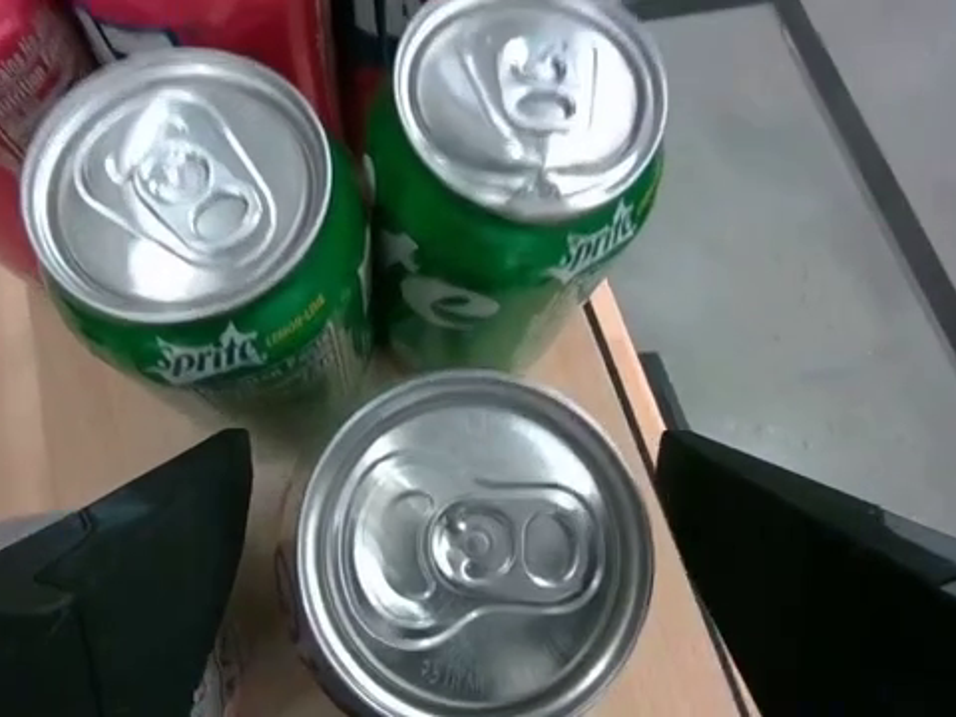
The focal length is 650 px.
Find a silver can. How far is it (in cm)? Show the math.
Location: (465, 558)
Edges: (283, 543), (650, 543)
Size in pixels = 650 − 283 = 367 px
Physical size ≈ 5.6 cm
Distance = focal length × physical size / size in pixels = 650 × 5.6 / 367 = 9.9 cm
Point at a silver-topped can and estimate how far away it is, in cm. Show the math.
Location: (190, 200)
Edges: (190, 48), (199, 392)
Size in pixels = √((199 − 190)² + (392 − 48)²) = 344 px
Physical size ≈ 6.5 cm
Distance = focal length × physical size / size in pixels = 650 × 6.5 / 344 = 12.3 cm
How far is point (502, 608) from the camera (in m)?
0.097
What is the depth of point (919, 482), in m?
1.215
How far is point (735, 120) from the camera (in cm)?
145.6
